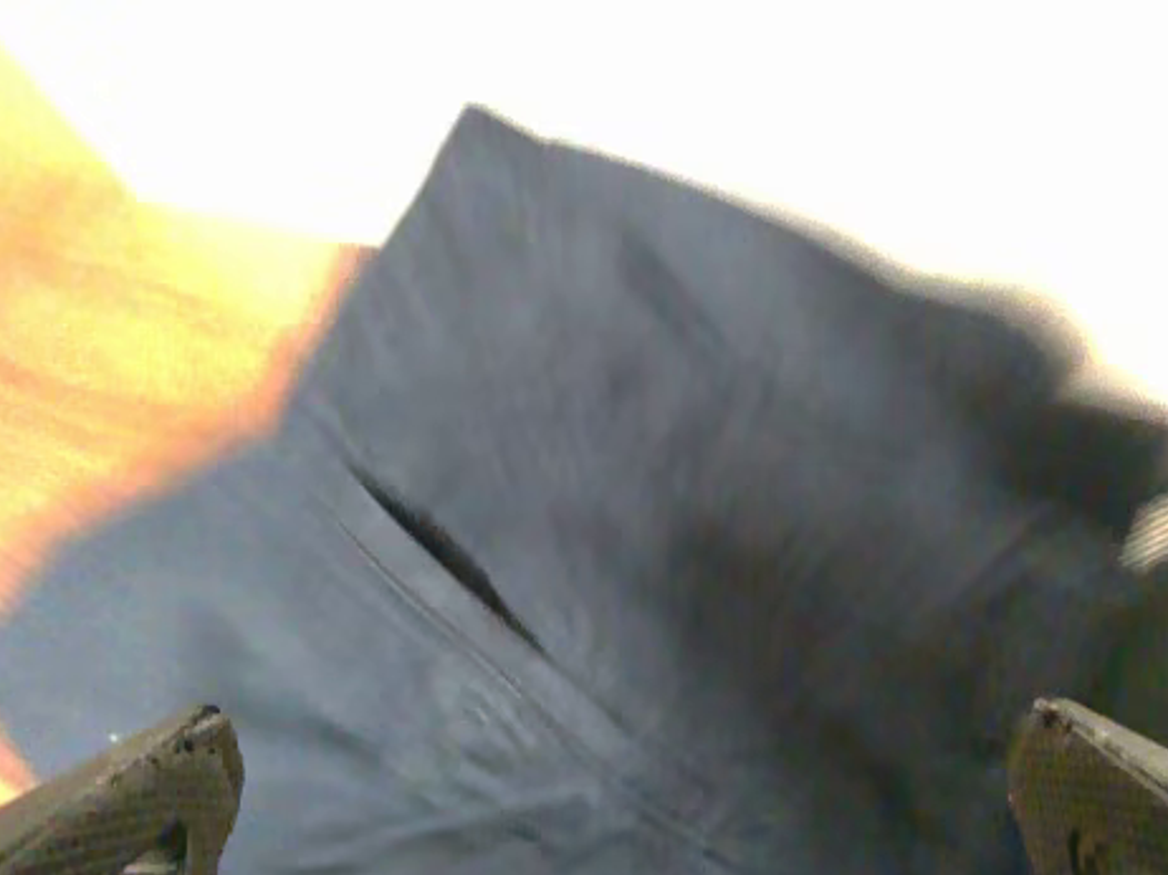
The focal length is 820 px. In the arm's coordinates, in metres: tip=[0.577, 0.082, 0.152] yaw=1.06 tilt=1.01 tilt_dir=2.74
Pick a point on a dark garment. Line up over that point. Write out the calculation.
Dark garment: at (635, 590)
Spot straight below the gripper: (706, 852)
Offset right in the image ≈ -0.016 m
Offset up in the image ≈ 0.066 m
Image right, in the arm's axes = (cos(yaw), sin(yaw)) = (cos(1.06), sin(1.06)) = (0.489, 0.872)
Image up, in the arm's axes = (-sin(yaw), cos(yaw)) = (-0.872, 0.489)
Move = offset right × image right + offset up × image up = -0.016 × (0.489, 0.872) + 0.066 × (-0.872, 0.489) = (-0.065, 0.018) m
Target = tip + move = (0.577, 0.082) + (-0.065, 0.018) = (0.512, 0.100) m
Distance to move = √((-0.065)² + 0.018²) = 0.067 m
Lined up to begin with (within 0.02 m)? 0.067 ≥ 0.02, so no
